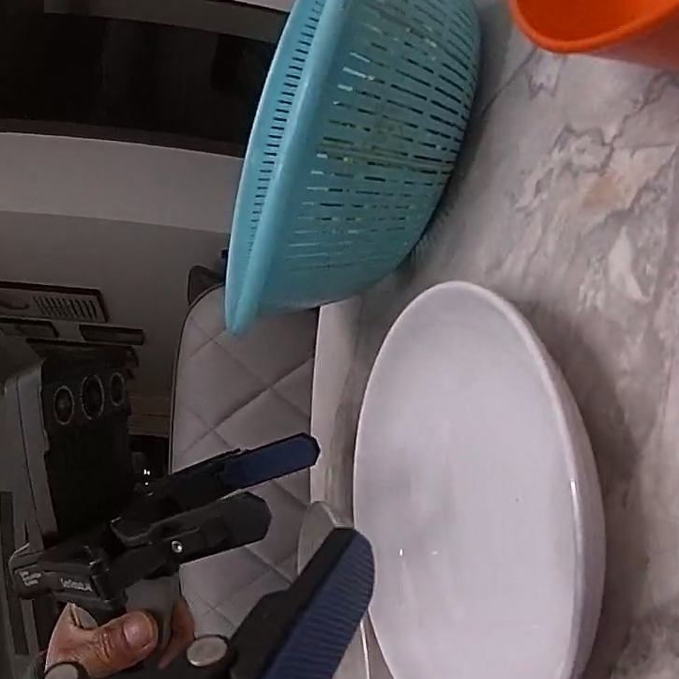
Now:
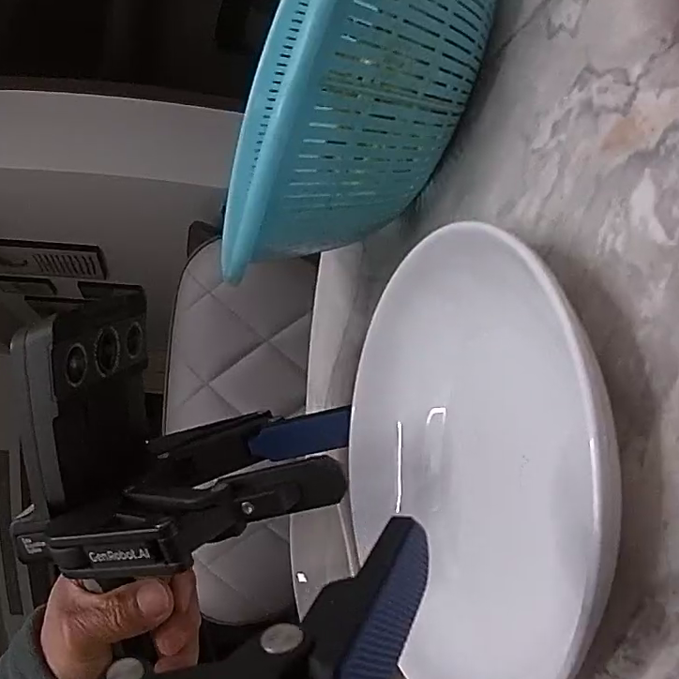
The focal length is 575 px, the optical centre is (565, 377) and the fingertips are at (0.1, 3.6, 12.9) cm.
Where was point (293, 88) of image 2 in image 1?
[289, 154]
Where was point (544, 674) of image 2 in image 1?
out of view
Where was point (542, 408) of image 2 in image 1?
[532, 455]
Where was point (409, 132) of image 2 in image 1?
[401, 192]
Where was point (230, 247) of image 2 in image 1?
[234, 302]
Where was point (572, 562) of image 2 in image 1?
[560, 597]
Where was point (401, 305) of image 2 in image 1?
[397, 359]
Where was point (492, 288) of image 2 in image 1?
[481, 344]
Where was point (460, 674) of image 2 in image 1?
out of view
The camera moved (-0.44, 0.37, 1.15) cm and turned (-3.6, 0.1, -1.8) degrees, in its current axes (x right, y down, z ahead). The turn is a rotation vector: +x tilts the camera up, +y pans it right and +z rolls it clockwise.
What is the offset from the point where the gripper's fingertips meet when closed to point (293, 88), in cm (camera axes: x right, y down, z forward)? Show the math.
Same point in image 1: (289, 154)
Lens distortion: too large to triangulate
Estimated depth ≈ 15.3 cm
Right of the camera ≈ -8.8 cm
Down from the camera ≈ -9.3 cm
From the fingertips = (right, down, depth) − fingertips = (-8.8, -9.3, 15.3) − (0.1, 3.6, 12.9) = (-8.9, -12.9, 2.4) cm
Is that point where the fingertips would close? no
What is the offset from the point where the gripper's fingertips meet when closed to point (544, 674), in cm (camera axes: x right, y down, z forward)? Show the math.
Same point in image 1: out of view, so can't triangulate
Estimated depth ≈ 15.3 cm
Right of the camera ≈ -0.6 cm
Down from the camera ≈ 8.8 cm
From the fingertips = (right, down, depth) − fingertips = (-0.6, 8.8, 15.3) − (0.1, 3.6, 12.9) = (-0.7, 5.2, 2.4) cm
Is that point where the fingertips would close? no
